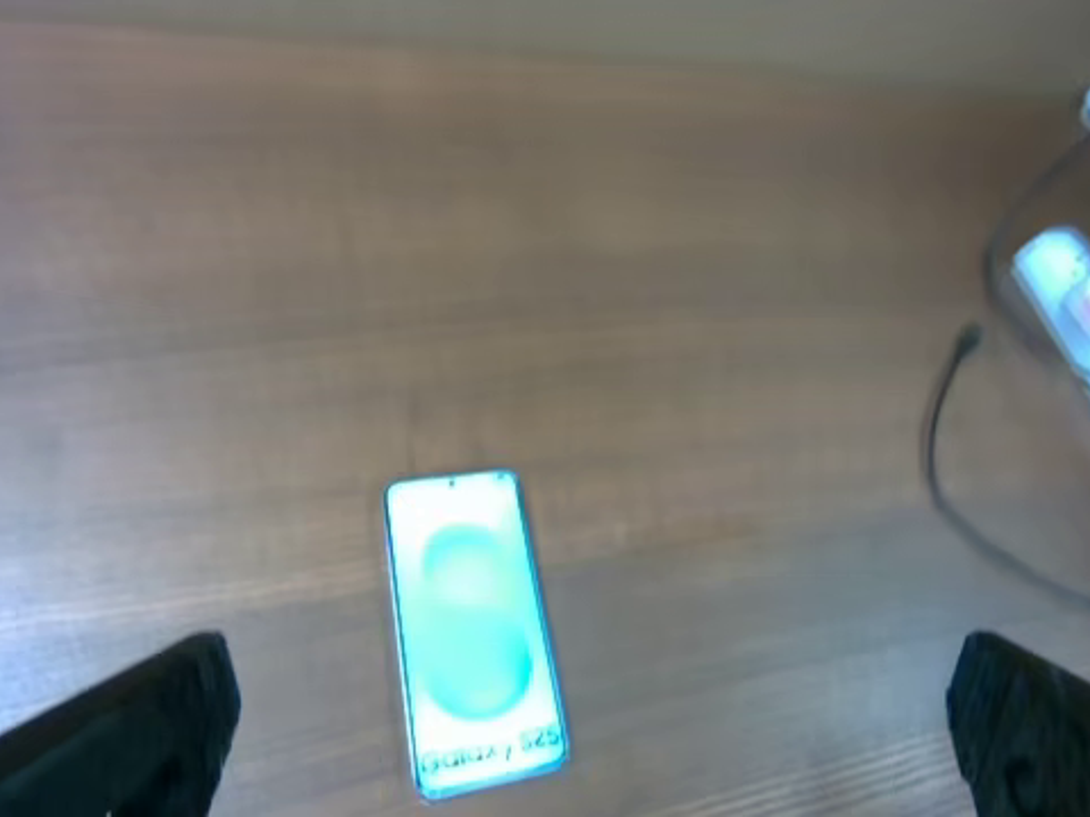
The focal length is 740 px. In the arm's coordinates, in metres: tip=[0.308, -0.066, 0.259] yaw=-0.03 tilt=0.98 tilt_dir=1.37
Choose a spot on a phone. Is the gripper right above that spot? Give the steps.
Phone: pixel (473, 645)
Going straight down, the gripper lands at: (439, 765)
Gap right in the image: about 0.010 m
Gap up in the image: about 0.052 m
Image right, in the arm's axes = (cos(yaw), sin(yaw)) = (cos(-0.03), sin(-0.03)) = (1.000, -0.030)
Image up, in the arm's axes = (-sin(yaw), cos(yaw)) = (0.030, 1.000)
Move = gap right * image right + gap up * image up = 0.010 * (1.000, -0.030) + 0.052 * (0.030, 1.000) = (0.012, 0.052) m
Goal = tip + move = (0.308, -0.066) + (0.012, 0.052) = (0.320, -0.014) m
Length of the move = sqrt(0.012^2 + 0.052^2) = 0.053 m
Lined up (within 0.02 m)? 0.053 >= 0.02, so no
